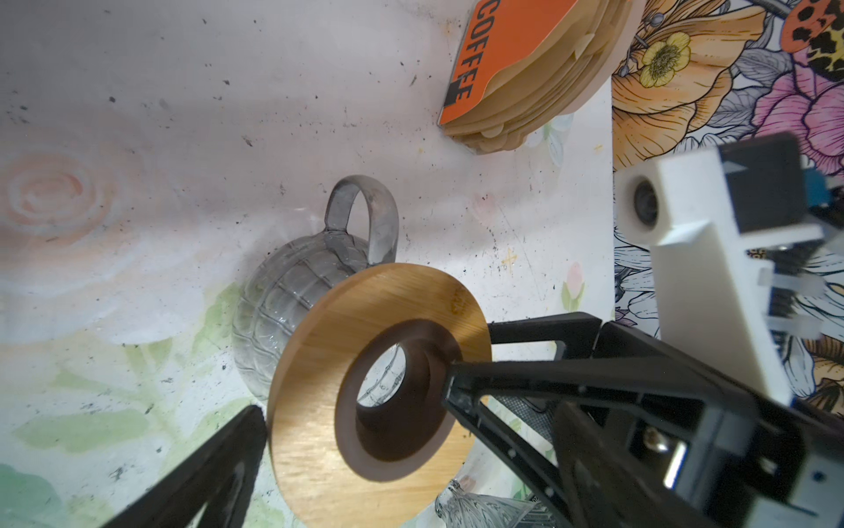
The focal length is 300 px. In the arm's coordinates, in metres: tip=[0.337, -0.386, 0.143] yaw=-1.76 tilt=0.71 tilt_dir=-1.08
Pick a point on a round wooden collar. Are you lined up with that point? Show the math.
Round wooden collar: at (365, 464)
Spot straight below the gripper: (300, 328)
Gap right in the image ≈ -0.005 m (as if seen from straight overhead; perspective puts the point's pixel right of the landing spot)
Gap up in the image ≈ -0.022 m
Image right, in the arm's axes = (cos(yaw), sin(yaw)) = (cos(-1.76), sin(-1.76)) = (-0.188, -0.982)
Image up, in the arm's axes = (-sin(yaw), cos(yaw)) = (0.982, -0.188)
Move = gap right · image right + gap up · image up = -0.005 · (-0.188, -0.982) + (-0.022) · (0.982, -0.188) = (-0.021, 0.009) m
Target = tip + move = (0.337, -0.386) + (-0.021, 0.009) = (0.316, -0.377) m
Distance to move = √((-0.021)² + 0.009²) = 0.023 m
Lined up (within 0.02 m)? 0.023 ≥ 0.02, so no
